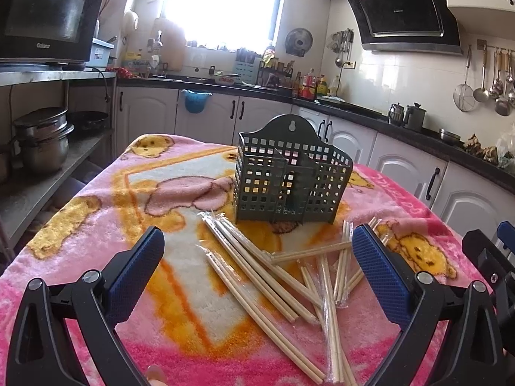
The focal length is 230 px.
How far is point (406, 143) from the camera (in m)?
0.790
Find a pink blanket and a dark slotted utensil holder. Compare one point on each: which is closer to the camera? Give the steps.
Pink blanket: at (187, 326), depth ≈ 16.3 cm
Dark slotted utensil holder: at (291, 176), depth ≈ 34.8 cm
Comparison: 16.3 < 34.8
Answer: pink blanket
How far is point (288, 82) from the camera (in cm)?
202.6
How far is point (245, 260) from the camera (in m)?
0.260
